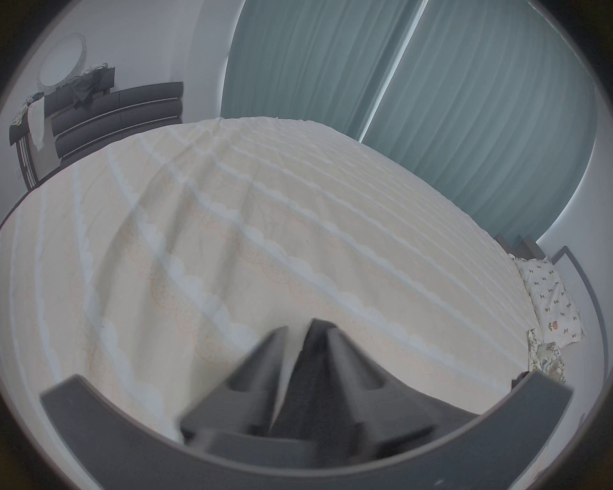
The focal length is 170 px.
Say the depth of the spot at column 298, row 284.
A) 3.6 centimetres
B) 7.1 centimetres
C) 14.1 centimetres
C
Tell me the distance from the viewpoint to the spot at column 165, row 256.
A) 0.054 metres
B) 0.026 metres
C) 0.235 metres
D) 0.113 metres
D
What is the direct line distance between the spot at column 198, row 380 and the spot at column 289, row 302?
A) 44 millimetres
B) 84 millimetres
B
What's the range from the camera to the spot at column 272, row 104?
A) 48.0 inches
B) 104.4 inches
A
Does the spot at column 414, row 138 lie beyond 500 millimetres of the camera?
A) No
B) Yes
B
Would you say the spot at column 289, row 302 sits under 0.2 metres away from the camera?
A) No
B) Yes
B
